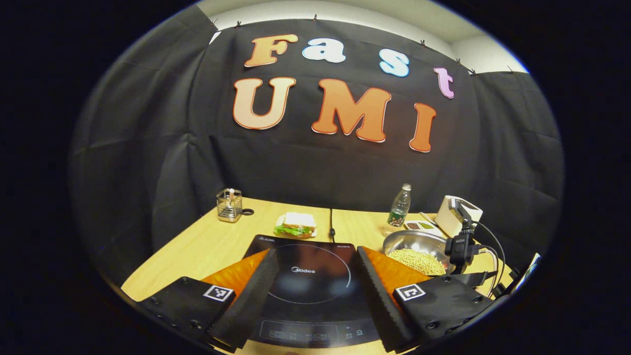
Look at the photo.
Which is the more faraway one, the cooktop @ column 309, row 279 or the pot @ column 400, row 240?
the pot
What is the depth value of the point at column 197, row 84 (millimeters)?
589 mm
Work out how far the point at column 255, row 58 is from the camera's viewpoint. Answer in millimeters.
629 mm
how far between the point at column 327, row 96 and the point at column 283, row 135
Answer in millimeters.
284 mm
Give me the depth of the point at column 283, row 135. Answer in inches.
30 in
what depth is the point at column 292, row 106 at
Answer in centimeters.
71 cm
